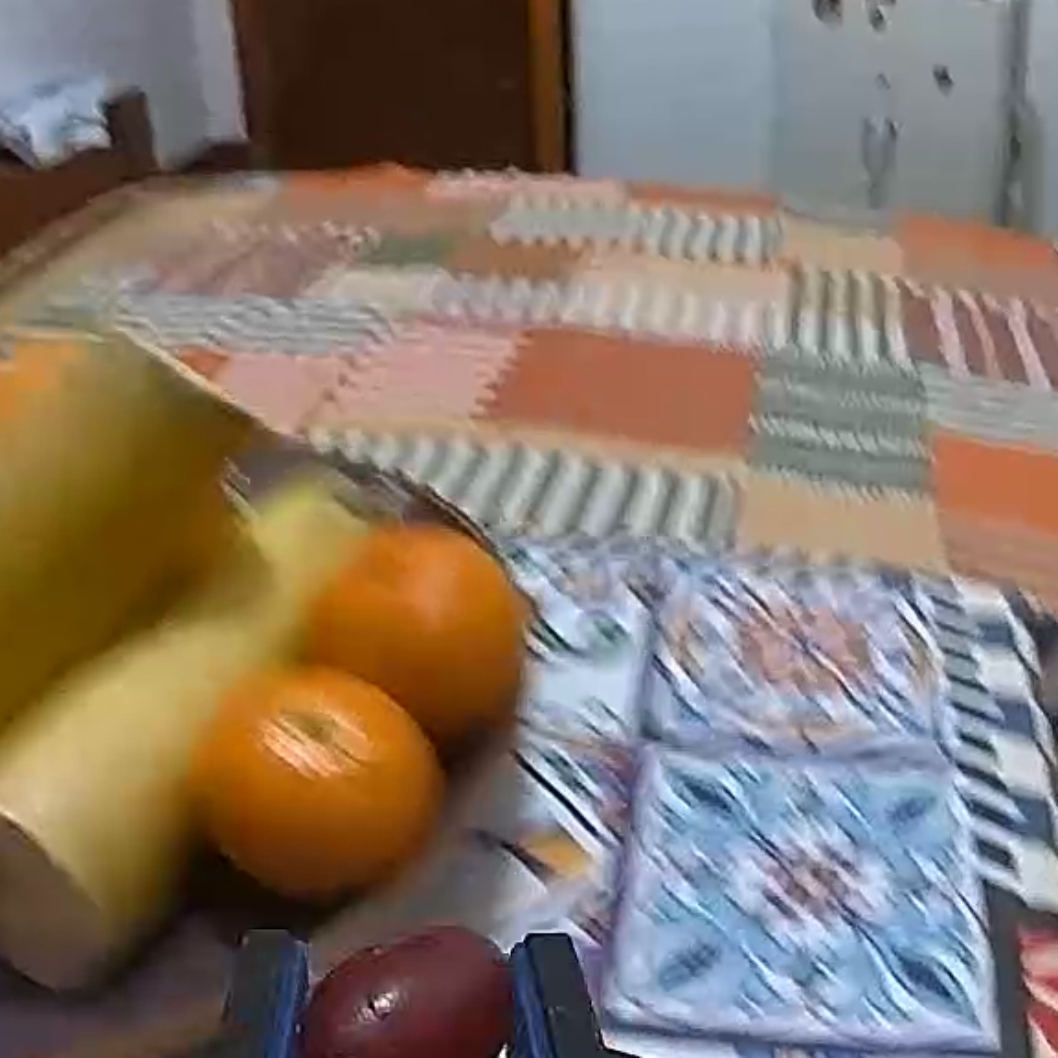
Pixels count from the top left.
[request] Edge to edge, how wide is the orange at (x=318, y=783)?
[reply] 0.035 meters
[request] Guess how far the orange at (x=318, y=783) is from the lens.
[reply] 0.159 meters
